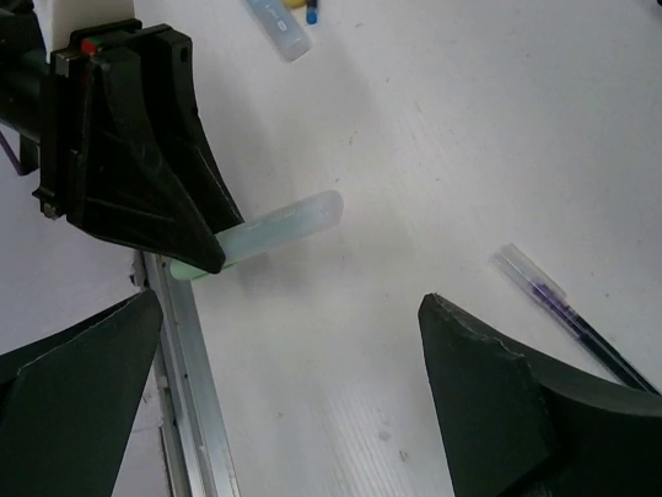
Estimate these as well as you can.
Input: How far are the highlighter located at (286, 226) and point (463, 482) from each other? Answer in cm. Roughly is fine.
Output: ~16 centimeters
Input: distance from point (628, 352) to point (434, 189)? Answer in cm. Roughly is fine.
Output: ~15 centimeters
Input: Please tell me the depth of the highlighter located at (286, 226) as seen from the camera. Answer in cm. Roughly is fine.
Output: Roughly 25 centimeters from the viewpoint.
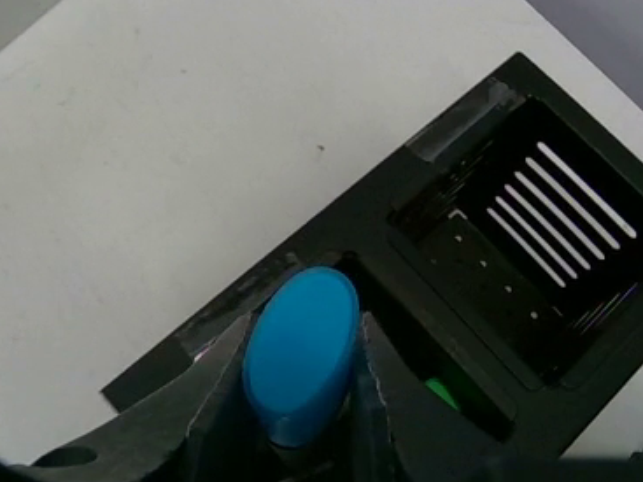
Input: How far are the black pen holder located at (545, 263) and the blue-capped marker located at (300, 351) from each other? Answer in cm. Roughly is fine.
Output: ~22 centimeters
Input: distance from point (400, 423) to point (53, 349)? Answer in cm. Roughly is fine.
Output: ~28 centimeters
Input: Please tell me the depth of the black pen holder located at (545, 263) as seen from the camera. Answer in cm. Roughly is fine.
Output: Roughly 30 centimeters from the viewpoint.
